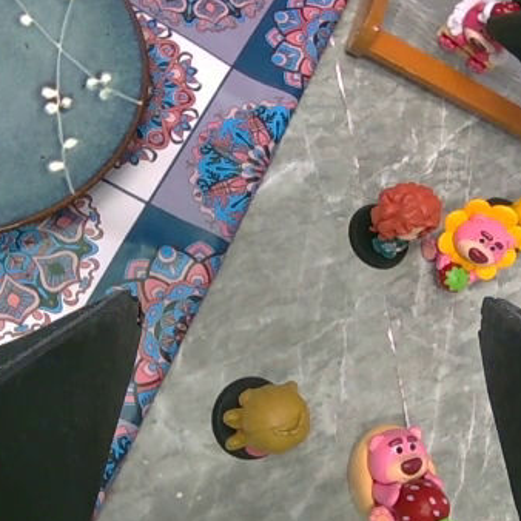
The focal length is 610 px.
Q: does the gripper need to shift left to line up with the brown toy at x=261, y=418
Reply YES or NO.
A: YES.
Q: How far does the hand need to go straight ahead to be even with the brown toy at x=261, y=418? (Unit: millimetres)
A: 43 mm.
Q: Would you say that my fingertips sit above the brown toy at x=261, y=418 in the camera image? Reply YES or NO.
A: YES.
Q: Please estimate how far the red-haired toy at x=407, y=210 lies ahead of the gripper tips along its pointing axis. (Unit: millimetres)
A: 171 mm.
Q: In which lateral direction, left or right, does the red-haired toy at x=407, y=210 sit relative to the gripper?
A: Right.
